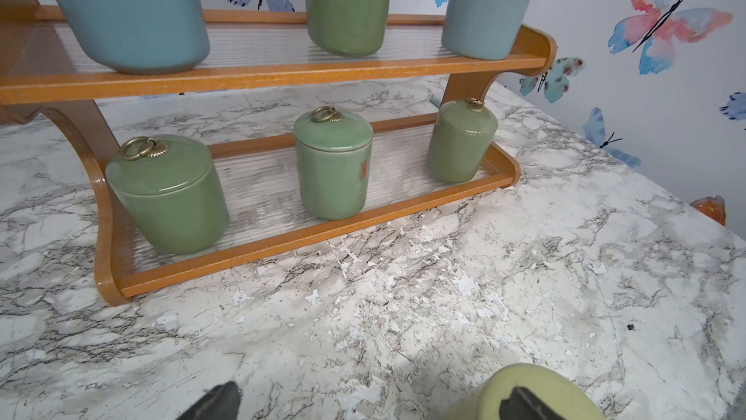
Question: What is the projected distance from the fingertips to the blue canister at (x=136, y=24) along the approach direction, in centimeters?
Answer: Approximately 13.5 cm

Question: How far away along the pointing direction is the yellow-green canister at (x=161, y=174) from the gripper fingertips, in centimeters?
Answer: Approximately 15.2 cm

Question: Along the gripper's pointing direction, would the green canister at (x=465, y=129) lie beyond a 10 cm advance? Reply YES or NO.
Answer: YES

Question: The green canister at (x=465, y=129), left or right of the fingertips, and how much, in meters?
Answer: Right: 0.117 m

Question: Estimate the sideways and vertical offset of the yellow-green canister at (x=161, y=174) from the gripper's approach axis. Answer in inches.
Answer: Left: 6.3 in; up: 1.2 in

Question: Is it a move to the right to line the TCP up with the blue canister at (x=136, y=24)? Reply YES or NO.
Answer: NO

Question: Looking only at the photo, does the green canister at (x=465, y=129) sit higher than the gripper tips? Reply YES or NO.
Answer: YES

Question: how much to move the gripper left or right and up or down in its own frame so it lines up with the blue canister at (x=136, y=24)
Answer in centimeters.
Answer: Left: 13.4 cm; up: 11.7 cm

